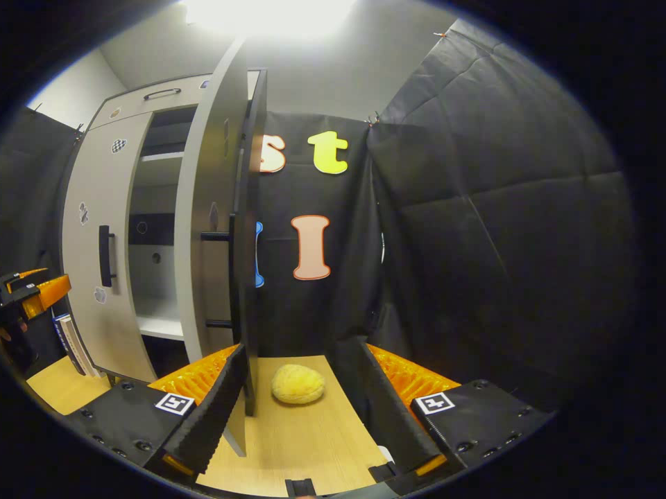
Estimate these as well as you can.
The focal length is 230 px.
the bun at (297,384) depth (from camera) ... 550 mm.
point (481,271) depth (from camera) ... 409 mm.
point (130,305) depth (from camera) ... 293 mm.
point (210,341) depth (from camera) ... 178 mm.
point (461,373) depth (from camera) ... 442 mm.
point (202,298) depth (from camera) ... 171 mm.
